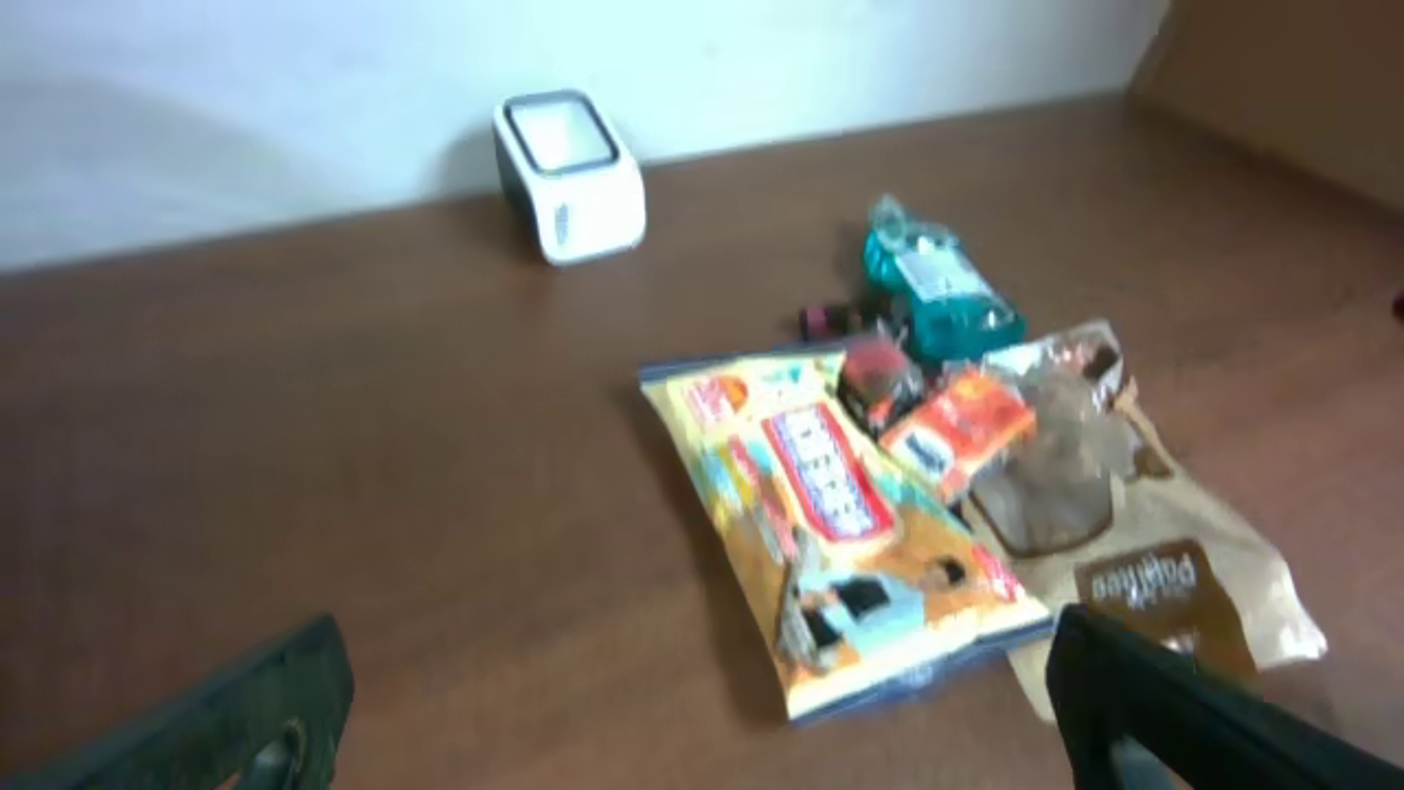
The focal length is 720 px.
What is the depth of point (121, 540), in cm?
35.9
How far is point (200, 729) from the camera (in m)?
0.068
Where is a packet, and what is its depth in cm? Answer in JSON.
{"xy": [885, 602], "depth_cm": 33.1}
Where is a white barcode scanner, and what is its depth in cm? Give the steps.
Position in the image: (567, 167)
Edges: (547, 93), (593, 258)
Apparent size = √((593 − 547)² + (258 − 93)²) = 171 px
Physical size ≈ 13.8 cm
Distance = focal length × physical size ÷ apparent size = 720 × 13.8 ÷ 171 = 58.1 cm
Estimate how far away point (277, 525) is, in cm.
37.2
